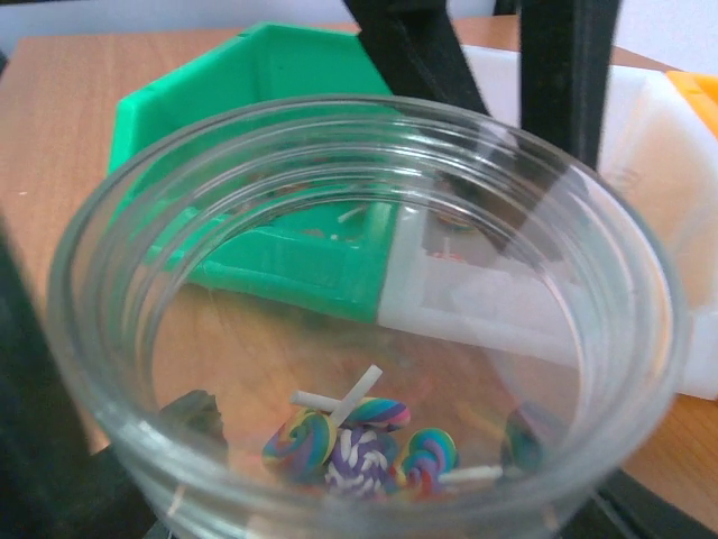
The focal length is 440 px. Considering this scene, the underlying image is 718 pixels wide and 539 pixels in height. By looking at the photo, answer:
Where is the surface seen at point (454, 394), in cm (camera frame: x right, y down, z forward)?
(3.6, 4.8, 16.8)

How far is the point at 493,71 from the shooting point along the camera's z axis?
0.835 ft

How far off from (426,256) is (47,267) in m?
0.187

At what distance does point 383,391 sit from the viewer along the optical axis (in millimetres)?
173

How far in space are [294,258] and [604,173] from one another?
0.211 meters

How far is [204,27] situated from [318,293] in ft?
1.826

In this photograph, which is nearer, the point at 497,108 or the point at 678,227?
the point at 678,227

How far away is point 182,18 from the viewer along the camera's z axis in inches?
22.02

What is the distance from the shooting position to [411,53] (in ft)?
0.300

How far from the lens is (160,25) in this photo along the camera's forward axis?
0.555 m

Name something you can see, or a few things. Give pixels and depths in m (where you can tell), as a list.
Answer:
- jar (370,118)
- green bin (281,79): 0.283 m

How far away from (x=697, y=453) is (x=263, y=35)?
0.970 feet

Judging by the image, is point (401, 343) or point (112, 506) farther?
point (401, 343)

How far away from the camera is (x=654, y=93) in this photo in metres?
0.226

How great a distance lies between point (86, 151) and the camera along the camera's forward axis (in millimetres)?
303

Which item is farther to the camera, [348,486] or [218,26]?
[218,26]

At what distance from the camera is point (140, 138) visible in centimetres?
18.1

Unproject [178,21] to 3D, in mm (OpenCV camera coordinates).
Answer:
(-233, -317, 560)
